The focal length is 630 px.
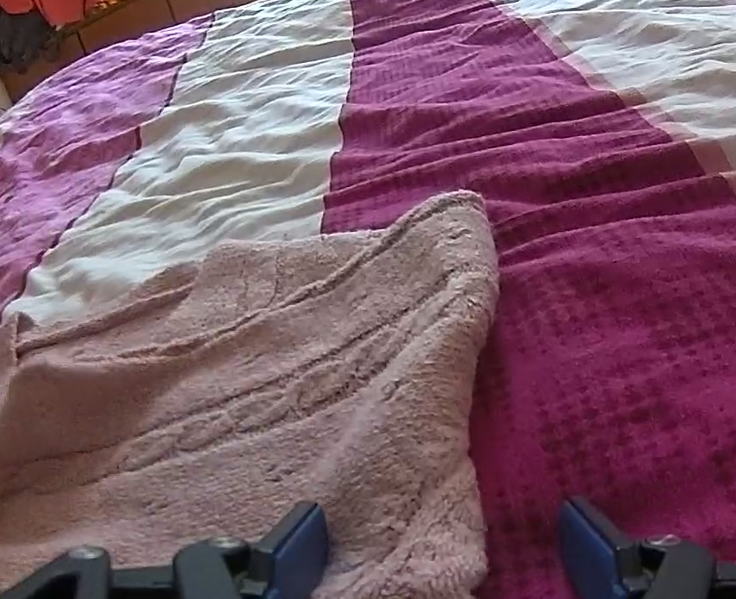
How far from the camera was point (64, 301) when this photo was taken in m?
0.416

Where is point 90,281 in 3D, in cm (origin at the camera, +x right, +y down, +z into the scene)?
(-18.9, -1.5, 40.8)

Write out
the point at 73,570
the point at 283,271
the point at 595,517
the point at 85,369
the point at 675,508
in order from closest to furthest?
the point at 73,570 → the point at 595,517 → the point at 675,508 → the point at 85,369 → the point at 283,271

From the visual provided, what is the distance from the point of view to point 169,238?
438 mm

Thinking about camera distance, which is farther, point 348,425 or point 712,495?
point 348,425

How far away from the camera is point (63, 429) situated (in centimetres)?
23.5

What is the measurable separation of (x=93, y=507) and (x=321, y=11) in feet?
2.799

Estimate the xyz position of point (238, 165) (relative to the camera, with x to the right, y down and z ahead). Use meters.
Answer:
(-0.101, -0.104, 0.484)

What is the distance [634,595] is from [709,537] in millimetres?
57

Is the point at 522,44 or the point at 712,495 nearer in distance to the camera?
the point at 712,495

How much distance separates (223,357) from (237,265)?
7.5 centimetres

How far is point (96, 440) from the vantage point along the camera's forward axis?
23.5 cm

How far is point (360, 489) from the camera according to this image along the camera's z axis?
6.32 inches

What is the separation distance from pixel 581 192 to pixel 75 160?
780 mm

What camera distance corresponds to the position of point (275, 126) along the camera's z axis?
1.878 feet

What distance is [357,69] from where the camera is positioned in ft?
2.088

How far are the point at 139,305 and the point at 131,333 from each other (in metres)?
0.018

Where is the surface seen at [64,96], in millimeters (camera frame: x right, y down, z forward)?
(-612, -412, 1143)

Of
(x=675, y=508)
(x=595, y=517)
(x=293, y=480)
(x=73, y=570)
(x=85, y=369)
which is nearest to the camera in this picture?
(x=73, y=570)

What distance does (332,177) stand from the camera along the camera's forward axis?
39.6 cm

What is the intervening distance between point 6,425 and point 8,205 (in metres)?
0.717

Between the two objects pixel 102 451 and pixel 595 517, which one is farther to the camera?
pixel 102 451

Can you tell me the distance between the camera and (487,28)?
59.7 cm
